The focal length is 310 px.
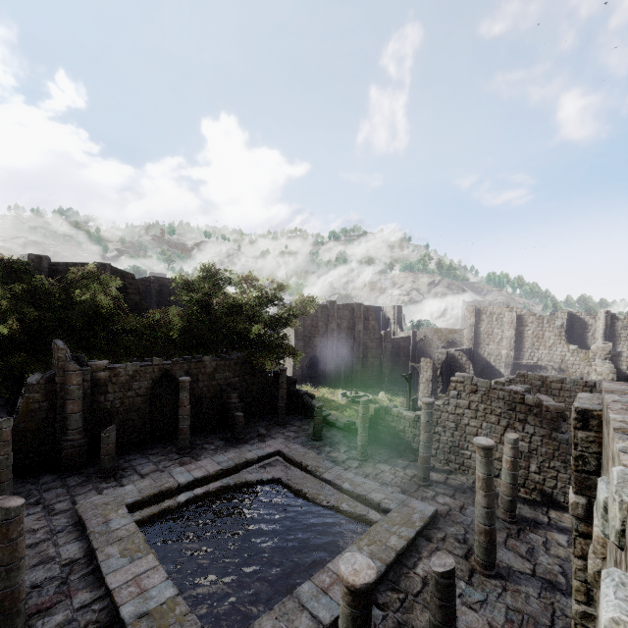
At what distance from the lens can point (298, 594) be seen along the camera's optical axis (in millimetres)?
8398

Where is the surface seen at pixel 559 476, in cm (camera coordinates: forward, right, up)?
(1334, 1045, -690)

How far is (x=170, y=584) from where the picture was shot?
8.48 metres

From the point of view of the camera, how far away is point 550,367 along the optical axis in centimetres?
3922

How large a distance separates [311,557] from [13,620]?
24.7 feet

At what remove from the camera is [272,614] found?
7832 mm

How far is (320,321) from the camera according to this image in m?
45.3

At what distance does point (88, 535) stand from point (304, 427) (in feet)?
43.2

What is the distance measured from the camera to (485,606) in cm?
858

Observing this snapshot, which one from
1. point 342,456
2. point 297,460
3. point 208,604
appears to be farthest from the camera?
point 342,456

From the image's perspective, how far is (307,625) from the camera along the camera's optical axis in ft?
24.8

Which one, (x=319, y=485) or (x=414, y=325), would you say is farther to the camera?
(x=414, y=325)

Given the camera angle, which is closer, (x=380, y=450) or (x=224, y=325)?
(x=380, y=450)

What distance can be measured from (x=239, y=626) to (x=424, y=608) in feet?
16.0

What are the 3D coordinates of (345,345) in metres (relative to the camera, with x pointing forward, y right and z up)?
(46.66, 4.74, -4.74)

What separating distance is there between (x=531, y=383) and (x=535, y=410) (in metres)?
12.2

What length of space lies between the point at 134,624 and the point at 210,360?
46.5ft

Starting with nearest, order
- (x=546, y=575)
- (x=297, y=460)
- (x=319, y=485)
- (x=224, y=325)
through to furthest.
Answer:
1. (x=546, y=575)
2. (x=319, y=485)
3. (x=297, y=460)
4. (x=224, y=325)

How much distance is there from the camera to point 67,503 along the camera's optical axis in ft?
40.3

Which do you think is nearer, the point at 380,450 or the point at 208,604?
the point at 208,604

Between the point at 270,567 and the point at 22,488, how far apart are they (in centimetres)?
1132

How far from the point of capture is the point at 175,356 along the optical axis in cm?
2144

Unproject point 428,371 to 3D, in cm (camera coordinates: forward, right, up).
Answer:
(3375, 1229, -617)
